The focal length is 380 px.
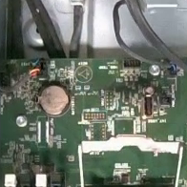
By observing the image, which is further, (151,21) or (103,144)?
(151,21)

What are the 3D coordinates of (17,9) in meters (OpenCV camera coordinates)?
(-0.057, -0.063, 0.295)

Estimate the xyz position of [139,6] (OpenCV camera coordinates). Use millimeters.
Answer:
(25, -46, 203)

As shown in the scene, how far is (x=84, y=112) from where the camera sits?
269 millimetres

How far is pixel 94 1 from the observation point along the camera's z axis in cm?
29.2

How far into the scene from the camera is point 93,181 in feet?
0.86

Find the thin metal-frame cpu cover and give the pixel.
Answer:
(130, 149)

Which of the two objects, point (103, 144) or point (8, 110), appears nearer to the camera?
point (103, 144)

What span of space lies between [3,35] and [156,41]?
0.410 feet

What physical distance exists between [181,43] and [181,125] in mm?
63

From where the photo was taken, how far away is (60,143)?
26.8 centimetres

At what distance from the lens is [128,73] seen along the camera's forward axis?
0.887ft

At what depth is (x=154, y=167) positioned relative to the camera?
0.26 meters

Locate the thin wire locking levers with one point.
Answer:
[177, 173]

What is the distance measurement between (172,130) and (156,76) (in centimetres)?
4.0

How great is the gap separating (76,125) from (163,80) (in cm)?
6.9

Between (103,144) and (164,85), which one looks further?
(164,85)

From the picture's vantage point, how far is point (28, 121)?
271 mm

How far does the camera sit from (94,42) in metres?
0.29
